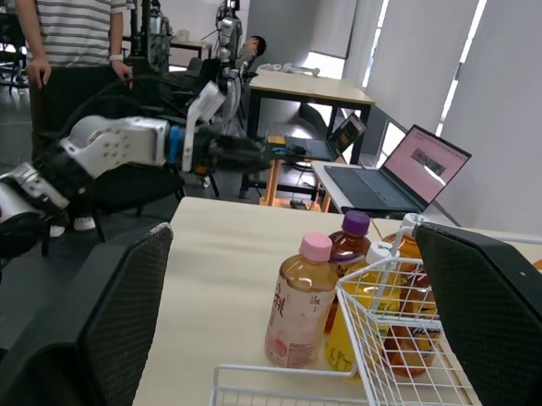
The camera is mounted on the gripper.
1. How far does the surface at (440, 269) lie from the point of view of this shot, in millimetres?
91 millimetres
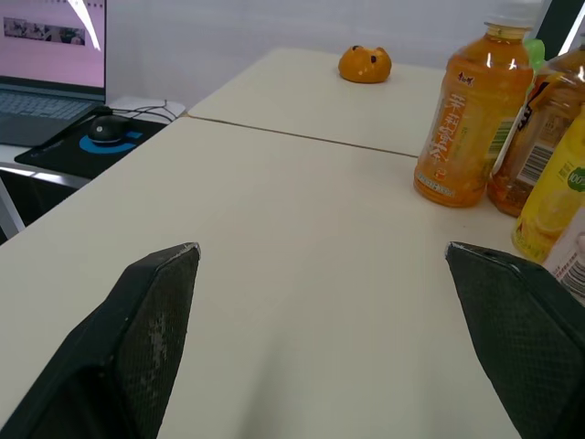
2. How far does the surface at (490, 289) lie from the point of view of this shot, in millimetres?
81 millimetres
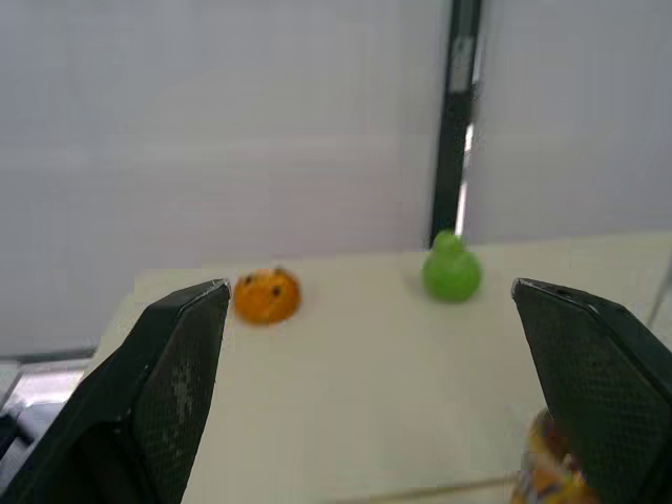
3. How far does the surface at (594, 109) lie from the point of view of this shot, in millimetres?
789 millimetres
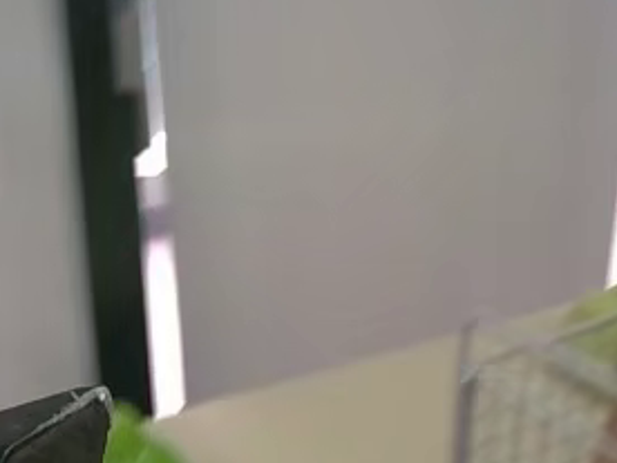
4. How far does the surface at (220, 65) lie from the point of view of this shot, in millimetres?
797 millimetres
